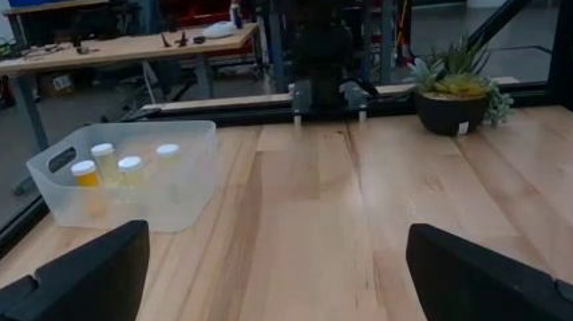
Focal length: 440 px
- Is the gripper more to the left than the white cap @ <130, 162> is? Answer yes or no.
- no
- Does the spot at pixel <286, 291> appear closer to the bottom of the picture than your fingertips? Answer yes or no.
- yes
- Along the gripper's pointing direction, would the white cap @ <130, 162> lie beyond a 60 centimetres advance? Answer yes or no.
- no
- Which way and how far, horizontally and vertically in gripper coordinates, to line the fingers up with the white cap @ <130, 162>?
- left: 14.4 centimetres; down: 10.1 centimetres
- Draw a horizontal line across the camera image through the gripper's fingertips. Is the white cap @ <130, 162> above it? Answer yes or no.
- yes
